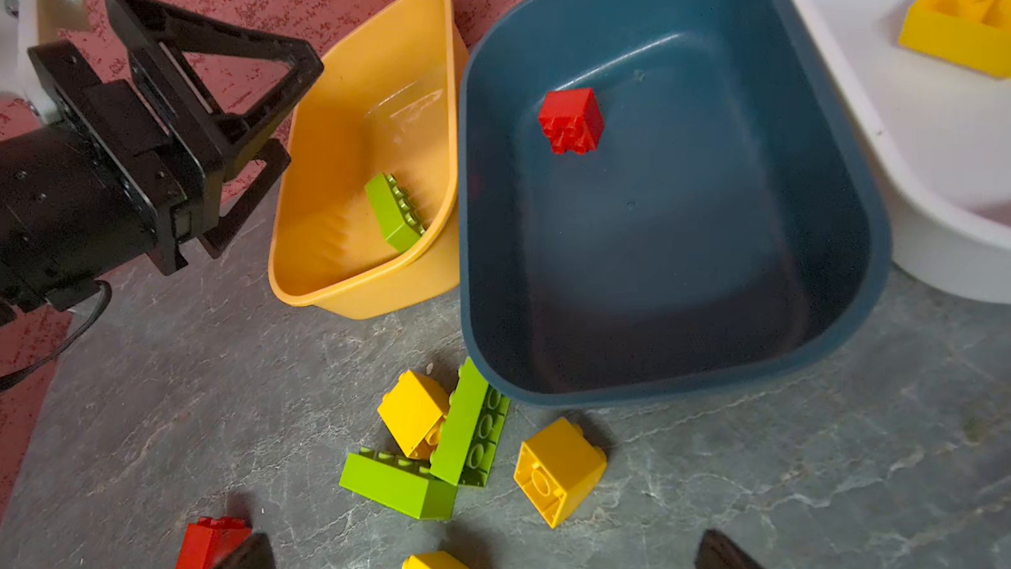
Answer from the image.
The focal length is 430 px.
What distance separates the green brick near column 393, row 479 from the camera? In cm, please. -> 24.4 cm
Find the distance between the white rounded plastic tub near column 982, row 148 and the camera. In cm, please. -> 18.5 cm
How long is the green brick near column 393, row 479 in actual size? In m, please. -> 0.070 m
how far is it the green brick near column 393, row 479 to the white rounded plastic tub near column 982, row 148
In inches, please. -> 12.3 in
